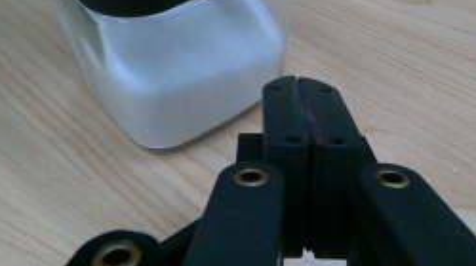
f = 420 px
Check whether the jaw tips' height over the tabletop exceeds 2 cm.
yes

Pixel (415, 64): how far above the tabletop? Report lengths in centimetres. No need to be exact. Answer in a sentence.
Its height is 0 cm.

